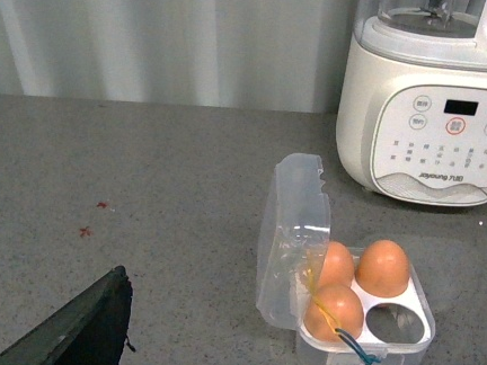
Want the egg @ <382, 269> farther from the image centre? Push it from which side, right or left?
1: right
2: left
2

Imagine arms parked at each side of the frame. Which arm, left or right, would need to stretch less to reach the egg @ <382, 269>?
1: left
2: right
2

